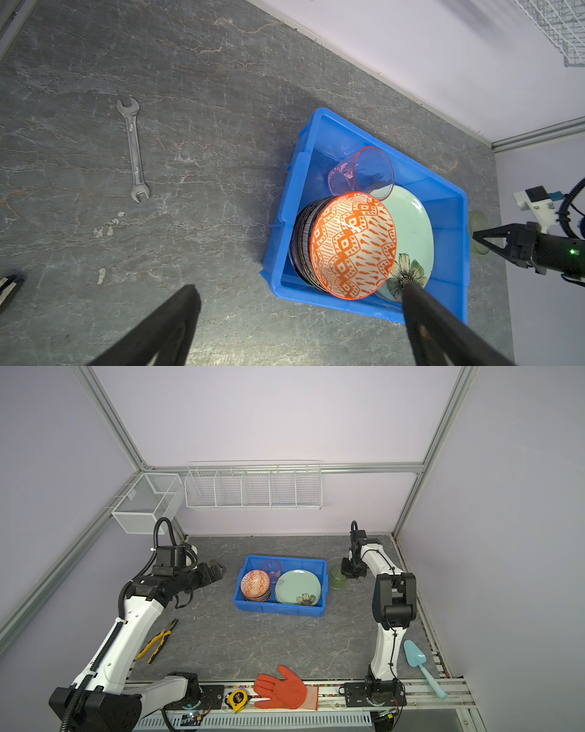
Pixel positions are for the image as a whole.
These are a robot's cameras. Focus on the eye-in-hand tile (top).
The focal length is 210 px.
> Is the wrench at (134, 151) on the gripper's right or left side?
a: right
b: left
b: left
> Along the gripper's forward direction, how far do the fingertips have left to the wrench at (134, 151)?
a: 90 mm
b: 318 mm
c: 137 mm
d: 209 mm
d: 209 mm
